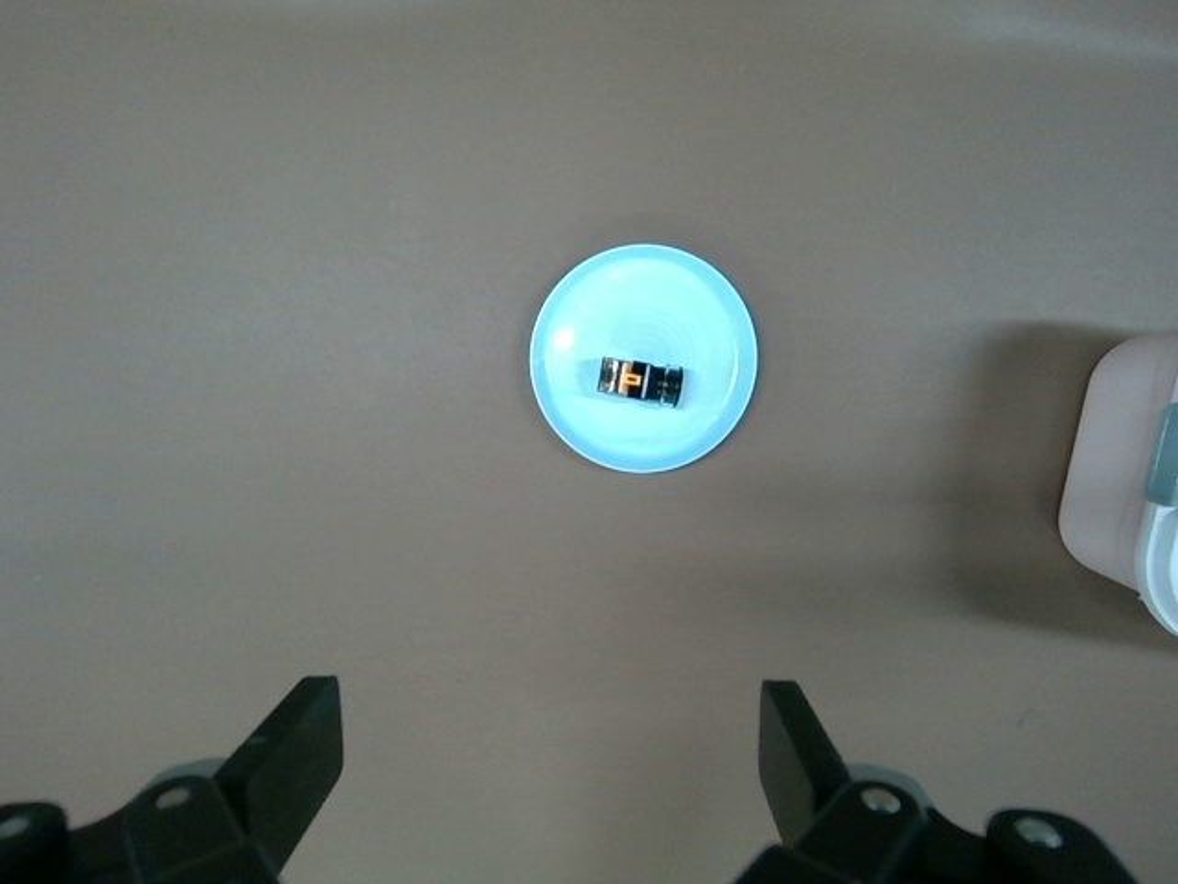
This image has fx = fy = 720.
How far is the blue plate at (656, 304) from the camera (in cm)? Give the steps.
True size ≈ 18.5 cm
Edges: (644, 245), (644, 472)
Apparent size = 472 - 245 = 227 px
Distance from the camera = focal length × true size / apparent size = 720 × 18.5 / 227 = 58.7 cm
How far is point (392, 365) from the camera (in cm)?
60.8
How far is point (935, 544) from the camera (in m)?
0.607
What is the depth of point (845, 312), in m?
0.593
